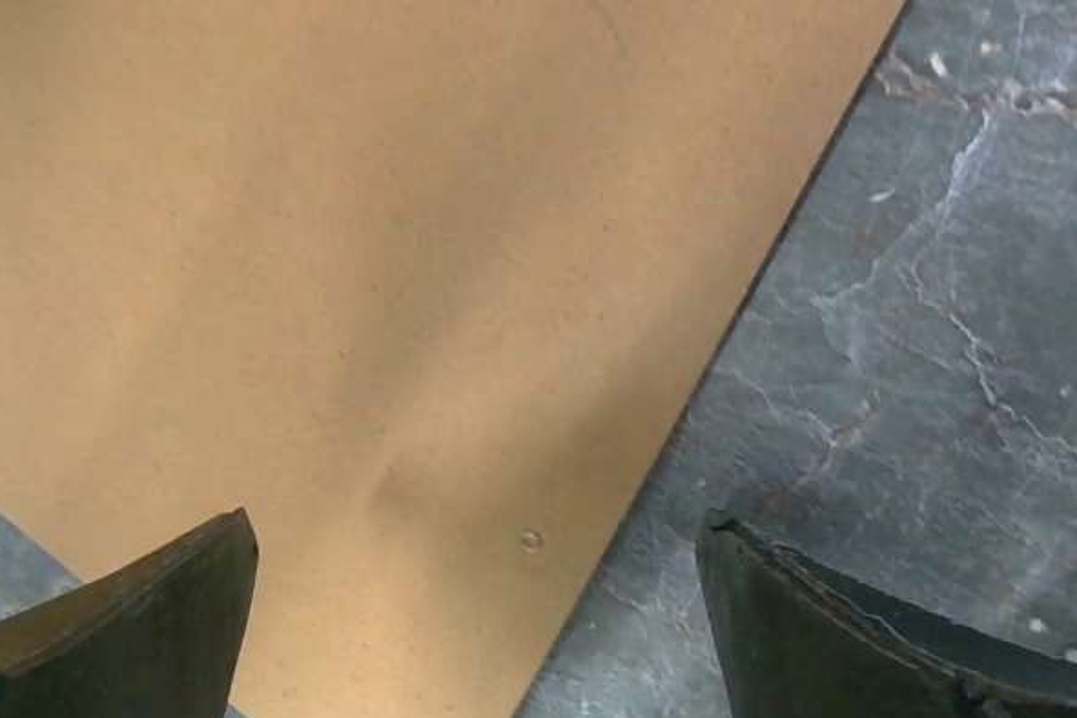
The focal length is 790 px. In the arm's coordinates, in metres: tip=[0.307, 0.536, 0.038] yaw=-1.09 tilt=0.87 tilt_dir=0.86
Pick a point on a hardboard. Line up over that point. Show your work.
Hardboard: pixel (301, 259)
Spot straight below the gripper: (520, 507)
Gap right in the picture ≈ -0.055 m
Gap up in the picture ≈ 0.055 m
Picture right, in the arm's axes = (cos(yaw), sin(yaw)) = (cos(-1.09), sin(-1.09)) = (0.462, -0.887)
Picture up, in the arm's axes = (-sin(yaw), cos(yaw)) = (0.887, 0.462)
Move = gap right × picture right + gap up × picture up = -0.055 × (0.462, -0.887) + 0.055 × (0.887, 0.462) = (0.023, 0.074) m
New position = tip + move = (0.307, 0.536) + (0.023, 0.074) = (0.330, 0.610) m
Length of the move = √(0.023² + 0.074²) = 0.077 m
Lined up already (within 0.02 m)? 0.077 ≥ 0.02, so no
